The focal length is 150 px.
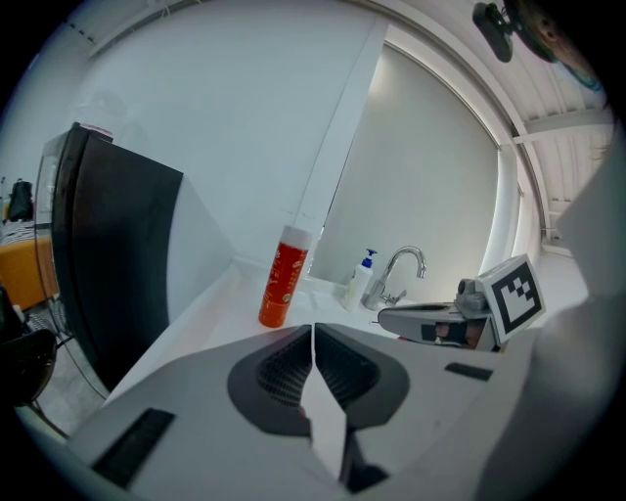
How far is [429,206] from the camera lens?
2.290 feet

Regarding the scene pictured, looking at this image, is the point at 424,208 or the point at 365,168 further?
the point at 424,208

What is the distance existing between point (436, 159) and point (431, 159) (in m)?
0.053

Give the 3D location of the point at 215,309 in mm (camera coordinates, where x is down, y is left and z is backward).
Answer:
(114, 188, -244)

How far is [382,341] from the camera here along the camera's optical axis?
72 millimetres

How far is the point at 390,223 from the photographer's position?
0.681 meters

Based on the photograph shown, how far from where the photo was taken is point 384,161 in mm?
617

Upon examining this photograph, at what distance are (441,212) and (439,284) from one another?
0.485 m

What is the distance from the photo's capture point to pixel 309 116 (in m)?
0.391

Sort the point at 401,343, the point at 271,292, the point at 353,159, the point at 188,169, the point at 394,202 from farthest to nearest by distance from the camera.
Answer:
the point at 394,202, the point at 353,159, the point at 188,169, the point at 271,292, the point at 401,343

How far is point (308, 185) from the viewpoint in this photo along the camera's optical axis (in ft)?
1.448

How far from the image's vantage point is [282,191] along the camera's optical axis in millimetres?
436

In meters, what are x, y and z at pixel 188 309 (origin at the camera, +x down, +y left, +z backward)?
(0.107, 0.225, -0.209)

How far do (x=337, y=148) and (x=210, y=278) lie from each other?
0.624 meters

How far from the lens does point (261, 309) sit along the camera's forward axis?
0.907 ft

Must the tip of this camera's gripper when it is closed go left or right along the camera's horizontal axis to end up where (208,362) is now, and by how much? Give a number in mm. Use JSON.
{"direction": "left", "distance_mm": 57}

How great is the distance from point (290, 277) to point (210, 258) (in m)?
0.358

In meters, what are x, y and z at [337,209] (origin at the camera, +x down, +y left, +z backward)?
(-0.180, -0.109, -0.633)

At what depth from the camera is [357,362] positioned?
6.2cm

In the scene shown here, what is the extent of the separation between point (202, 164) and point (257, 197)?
0.226m

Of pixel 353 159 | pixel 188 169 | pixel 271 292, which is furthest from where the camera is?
pixel 353 159

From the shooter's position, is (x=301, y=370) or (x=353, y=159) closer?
(x=301, y=370)

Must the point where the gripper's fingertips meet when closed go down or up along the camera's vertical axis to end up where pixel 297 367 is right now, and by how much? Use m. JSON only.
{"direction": "down", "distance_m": 0.022}

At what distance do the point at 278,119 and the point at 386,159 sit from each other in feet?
1.743

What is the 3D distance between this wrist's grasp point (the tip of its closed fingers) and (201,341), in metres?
0.199

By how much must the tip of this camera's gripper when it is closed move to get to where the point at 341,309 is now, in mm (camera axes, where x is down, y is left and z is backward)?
(128, -80, -319)

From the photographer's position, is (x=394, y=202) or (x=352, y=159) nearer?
(x=352, y=159)
